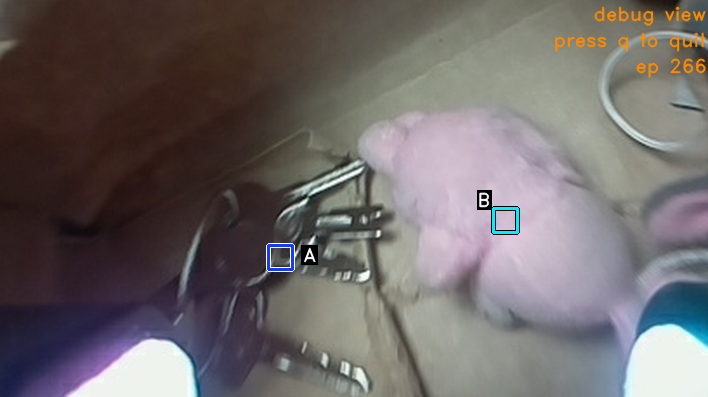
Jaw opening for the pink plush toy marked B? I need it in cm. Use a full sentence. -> The true width of the pink plush toy marked B is 4.5 cm.
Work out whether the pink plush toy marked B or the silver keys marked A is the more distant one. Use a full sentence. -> In this photo, of the pink plush toy marked B and the silver keys marked A, the more distant one is the silver keys.
